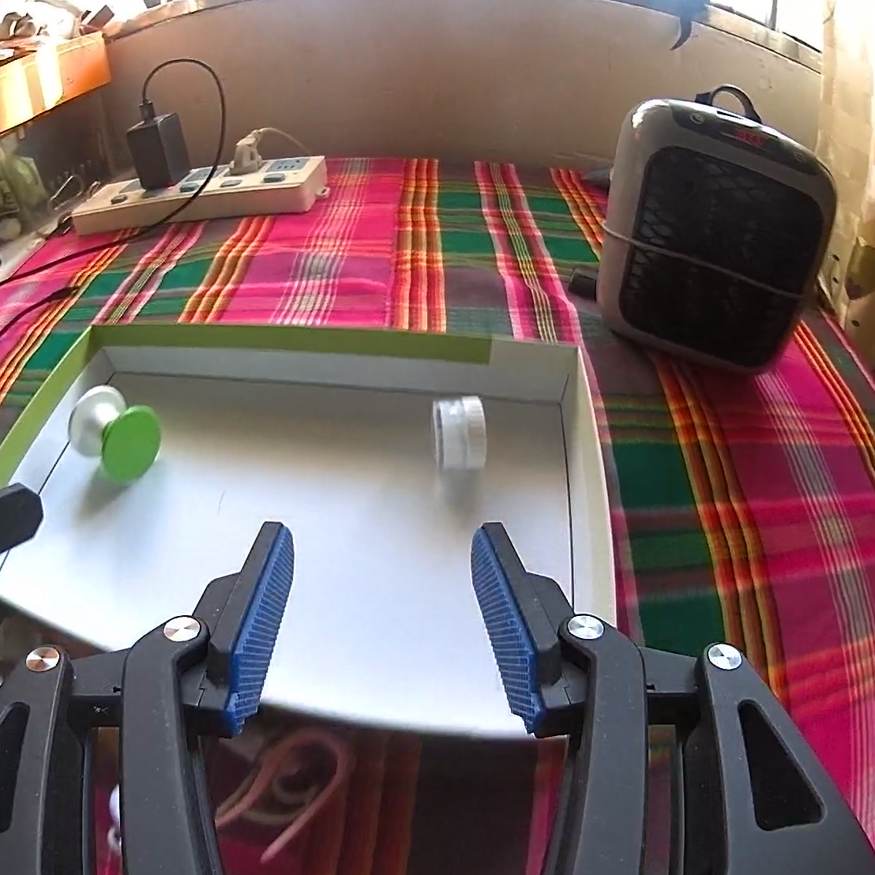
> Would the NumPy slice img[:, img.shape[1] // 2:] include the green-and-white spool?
no
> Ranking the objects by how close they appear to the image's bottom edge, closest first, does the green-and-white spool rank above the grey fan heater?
yes
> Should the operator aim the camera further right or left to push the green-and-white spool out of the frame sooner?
right
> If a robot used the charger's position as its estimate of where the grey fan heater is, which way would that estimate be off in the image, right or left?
left
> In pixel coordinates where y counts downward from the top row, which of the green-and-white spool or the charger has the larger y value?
the green-and-white spool
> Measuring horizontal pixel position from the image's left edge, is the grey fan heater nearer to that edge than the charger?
no
